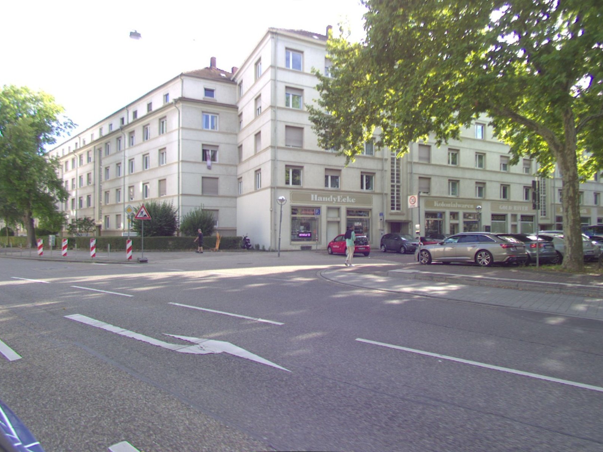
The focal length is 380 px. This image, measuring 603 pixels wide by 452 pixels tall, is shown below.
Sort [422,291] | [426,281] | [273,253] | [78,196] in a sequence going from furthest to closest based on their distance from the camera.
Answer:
[78,196], [273,253], [426,281], [422,291]

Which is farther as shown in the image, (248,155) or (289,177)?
(248,155)

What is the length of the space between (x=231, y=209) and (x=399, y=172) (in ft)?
53.2

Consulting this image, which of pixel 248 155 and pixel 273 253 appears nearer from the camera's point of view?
pixel 273 253

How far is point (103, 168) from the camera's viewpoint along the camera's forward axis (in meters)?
47.8

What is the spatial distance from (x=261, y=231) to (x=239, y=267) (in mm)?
14261

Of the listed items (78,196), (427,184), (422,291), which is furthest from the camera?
(78,196)

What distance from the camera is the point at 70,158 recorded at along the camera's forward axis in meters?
57.6

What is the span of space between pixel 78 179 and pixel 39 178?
18501 millimetres

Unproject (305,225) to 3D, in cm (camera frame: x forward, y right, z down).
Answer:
(3356, 34, -10)

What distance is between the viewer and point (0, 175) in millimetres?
36983

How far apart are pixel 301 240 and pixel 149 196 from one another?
18.5 m

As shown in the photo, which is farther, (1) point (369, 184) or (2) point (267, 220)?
(1) point (369, 184)

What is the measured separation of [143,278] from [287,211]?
17.1 metres

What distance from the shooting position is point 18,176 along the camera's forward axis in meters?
36.9

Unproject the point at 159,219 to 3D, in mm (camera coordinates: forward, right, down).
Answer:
(30190, -11445, -496)

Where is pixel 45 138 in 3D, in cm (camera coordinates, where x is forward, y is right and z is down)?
(4404, -3006, -1004)

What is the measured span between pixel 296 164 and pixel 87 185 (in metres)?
37.4

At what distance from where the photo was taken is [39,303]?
8212 mm

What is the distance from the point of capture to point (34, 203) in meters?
38.9

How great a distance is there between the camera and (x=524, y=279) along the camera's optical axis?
11154 mm

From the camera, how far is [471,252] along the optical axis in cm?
1593

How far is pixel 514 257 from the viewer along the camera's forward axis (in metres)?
14.8
